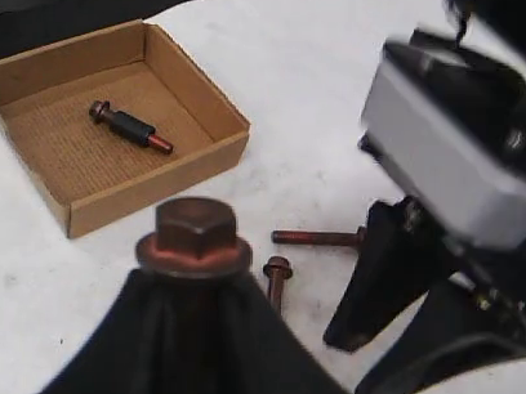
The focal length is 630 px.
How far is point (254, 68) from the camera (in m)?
0.596
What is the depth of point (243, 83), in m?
0.581
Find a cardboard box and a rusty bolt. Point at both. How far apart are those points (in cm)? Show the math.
Cardboard box: at (94, 178), depth: about 48.0 cm
Rusty bolt: at (195, 243), depth: about 10.1 cm
Difference across the image: about 6.7 cm
Depth difference = 48.0 - 10.1 = 37.9 cm
Distance = sqrt(difference across the image^2 + depth difference^2) = sqrt(6.7^2 + 37.9^2) = 38.5 cm
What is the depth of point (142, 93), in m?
0.551
